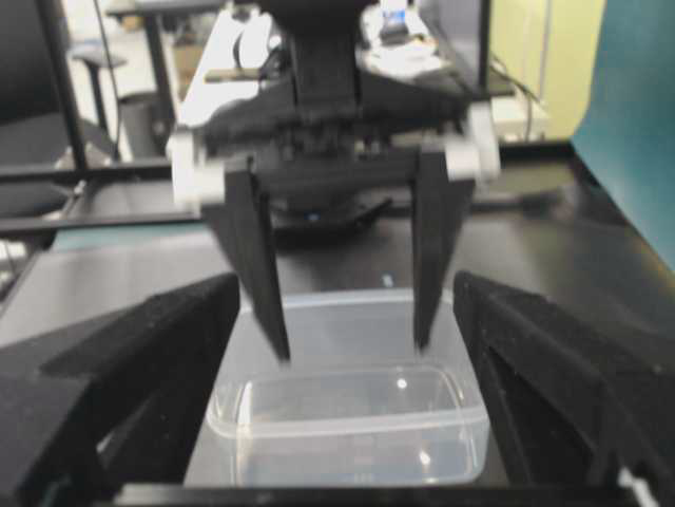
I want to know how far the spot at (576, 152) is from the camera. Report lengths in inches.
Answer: 35.6 inches
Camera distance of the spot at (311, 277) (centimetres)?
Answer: 67.0 centimetres
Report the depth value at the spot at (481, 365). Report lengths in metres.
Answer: 0.137 metres
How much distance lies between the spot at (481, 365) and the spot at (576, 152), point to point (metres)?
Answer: 0.837 metres
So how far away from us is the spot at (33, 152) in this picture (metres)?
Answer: 1.458 metres
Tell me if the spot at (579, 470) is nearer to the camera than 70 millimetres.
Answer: no
